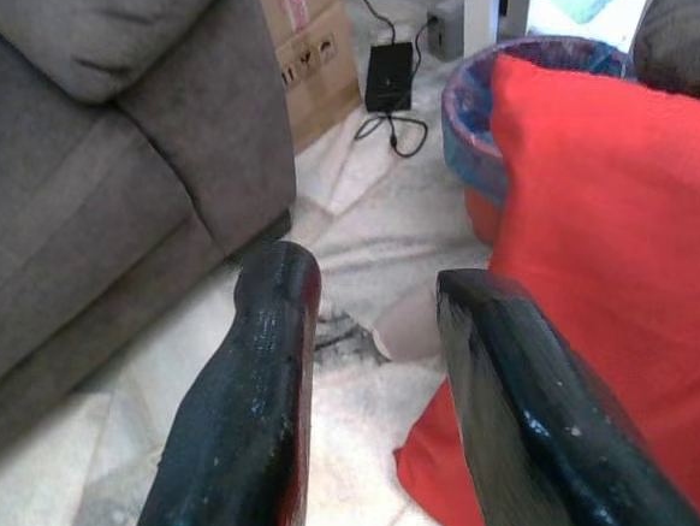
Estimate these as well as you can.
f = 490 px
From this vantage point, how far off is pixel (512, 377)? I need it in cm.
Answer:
6 cm
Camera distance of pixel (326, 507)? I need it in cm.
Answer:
67 cm
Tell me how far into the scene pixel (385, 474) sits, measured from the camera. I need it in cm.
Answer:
69 cm
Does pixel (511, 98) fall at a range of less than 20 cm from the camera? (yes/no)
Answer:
no
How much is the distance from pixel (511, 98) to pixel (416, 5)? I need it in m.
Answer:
1.12 m
